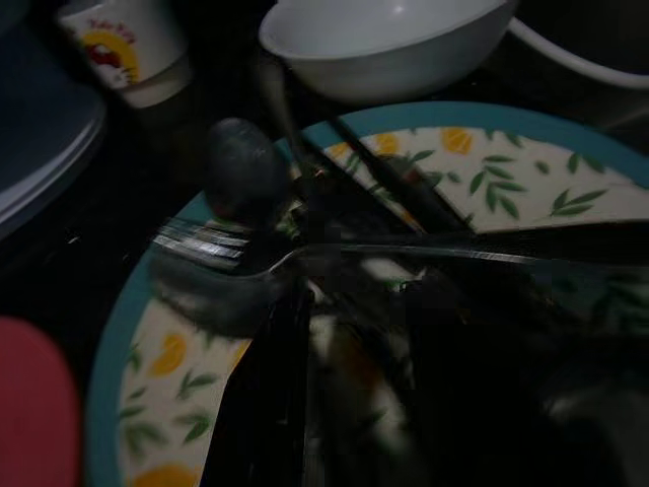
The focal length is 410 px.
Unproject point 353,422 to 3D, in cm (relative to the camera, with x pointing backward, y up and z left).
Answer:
(-11.7, -5.1, -0.7)

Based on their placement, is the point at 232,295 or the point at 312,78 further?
the point at 312,78

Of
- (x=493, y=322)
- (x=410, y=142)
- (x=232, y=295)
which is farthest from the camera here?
(x=410, y=142)

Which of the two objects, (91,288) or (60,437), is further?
(91,288)

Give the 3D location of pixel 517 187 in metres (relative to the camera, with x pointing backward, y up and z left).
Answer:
(-0.166, 0.022, -0.077)

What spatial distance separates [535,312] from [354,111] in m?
0.168

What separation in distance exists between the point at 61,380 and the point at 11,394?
31 mm

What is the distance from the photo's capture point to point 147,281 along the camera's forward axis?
0.185 m

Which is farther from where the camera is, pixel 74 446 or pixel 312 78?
pixel 312 78

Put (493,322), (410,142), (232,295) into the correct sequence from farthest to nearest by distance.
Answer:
(410,142), (232,295), (493,322)

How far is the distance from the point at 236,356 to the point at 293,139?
12.3cm

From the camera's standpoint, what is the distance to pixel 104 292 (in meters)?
0.214

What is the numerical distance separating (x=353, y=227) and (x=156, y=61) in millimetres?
264

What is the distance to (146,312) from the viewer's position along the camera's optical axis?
17.3cm

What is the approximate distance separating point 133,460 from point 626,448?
13.7 cm

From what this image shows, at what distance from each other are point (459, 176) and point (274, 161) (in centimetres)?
8.6

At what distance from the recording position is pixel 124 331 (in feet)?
0.556

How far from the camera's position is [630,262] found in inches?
4.33

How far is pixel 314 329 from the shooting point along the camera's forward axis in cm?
13.7

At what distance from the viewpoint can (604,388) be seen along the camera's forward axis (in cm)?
9.9

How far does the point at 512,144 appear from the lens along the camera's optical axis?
0.179 meters

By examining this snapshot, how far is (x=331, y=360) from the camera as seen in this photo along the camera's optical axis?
13.1 cm

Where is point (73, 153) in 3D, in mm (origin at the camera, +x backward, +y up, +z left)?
(-305, 67, 190)
